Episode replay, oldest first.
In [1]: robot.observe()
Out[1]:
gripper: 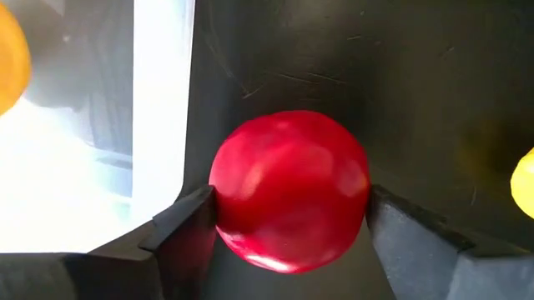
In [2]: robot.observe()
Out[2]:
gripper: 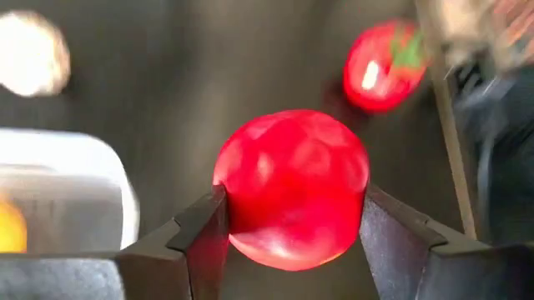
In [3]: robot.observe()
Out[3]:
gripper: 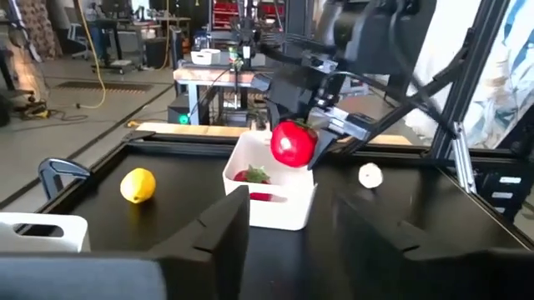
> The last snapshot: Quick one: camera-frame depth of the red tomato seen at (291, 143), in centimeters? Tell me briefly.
The red tomato seen at (291, 143) sits about 34.8 cm away.
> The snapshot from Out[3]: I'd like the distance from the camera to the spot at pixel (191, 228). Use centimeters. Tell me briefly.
I'd estimate 6.9 cm.
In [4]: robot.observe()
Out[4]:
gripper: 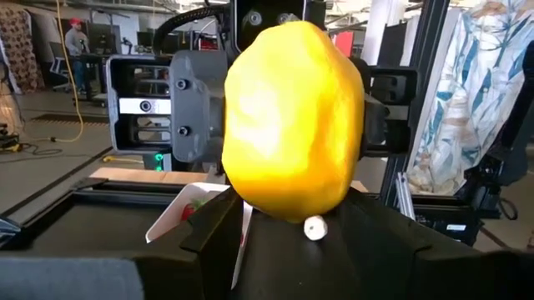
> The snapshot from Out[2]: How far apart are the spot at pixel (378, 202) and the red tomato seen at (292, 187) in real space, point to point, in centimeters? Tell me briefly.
roughly 2.8 cm
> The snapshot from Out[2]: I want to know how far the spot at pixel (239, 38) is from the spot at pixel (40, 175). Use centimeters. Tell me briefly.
20.3 cm or so.
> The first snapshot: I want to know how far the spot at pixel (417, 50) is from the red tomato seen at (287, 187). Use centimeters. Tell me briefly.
It's about 9.1 cm.
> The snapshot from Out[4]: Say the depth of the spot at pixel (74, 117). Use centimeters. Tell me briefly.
It's roughly 427.5 cm from the lens.
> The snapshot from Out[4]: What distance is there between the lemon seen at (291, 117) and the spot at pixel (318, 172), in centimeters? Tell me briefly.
1.9 cm
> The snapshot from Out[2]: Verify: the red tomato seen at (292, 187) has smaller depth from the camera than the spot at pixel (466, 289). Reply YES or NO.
NO
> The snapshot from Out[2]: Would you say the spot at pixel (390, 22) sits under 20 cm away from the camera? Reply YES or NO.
NO
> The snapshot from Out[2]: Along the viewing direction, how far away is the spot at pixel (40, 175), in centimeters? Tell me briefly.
Around 19.1 cm.
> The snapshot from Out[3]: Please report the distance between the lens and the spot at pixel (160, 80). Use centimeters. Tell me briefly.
That's 477.6 cm.
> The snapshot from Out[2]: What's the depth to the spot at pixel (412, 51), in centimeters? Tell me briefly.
The camera is 22.7 cm from the spot at pixel (412, 51).
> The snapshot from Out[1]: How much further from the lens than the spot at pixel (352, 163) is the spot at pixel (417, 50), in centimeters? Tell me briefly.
Around 2.8 cm deeper.
